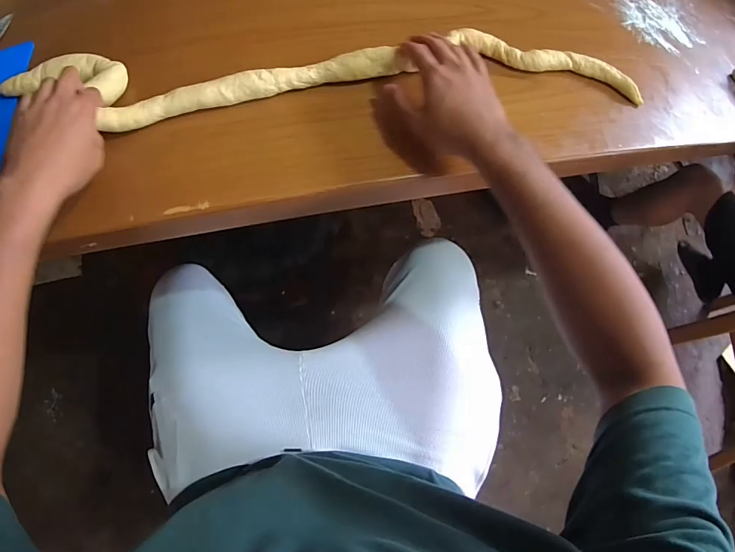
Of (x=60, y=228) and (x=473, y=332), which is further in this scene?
(x=473, y=332)

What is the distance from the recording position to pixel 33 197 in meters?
0.280

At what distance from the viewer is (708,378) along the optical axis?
122.4cm

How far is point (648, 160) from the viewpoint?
544mm

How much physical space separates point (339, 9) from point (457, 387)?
1.743 feet

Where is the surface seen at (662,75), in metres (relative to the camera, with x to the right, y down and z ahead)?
(0.515, -0.322, 0.609)

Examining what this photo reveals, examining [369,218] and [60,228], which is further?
[369,218]

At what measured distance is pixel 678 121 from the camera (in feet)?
1.859

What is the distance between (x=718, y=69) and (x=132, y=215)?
107.1cm

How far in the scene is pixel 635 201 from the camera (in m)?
1.096

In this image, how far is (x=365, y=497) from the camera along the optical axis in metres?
0.378

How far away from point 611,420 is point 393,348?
1.117 ft

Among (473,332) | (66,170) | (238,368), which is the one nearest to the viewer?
(66,170)

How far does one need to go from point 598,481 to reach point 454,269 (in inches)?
17.78

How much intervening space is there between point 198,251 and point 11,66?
755 mm

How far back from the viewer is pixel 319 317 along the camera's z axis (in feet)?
3.971

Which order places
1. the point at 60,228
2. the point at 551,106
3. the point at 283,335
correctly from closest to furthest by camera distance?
the point at 60,228
the point at 551,106
the point at 283,335

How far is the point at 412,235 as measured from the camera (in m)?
1.301

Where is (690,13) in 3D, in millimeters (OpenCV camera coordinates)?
(785, -580, 741)

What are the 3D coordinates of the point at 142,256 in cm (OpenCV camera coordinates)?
(-64.7, -4.6, 121.0)

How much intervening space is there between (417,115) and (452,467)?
41.3 cm

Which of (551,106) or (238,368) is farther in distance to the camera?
(238,368)

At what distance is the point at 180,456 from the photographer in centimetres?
51.7
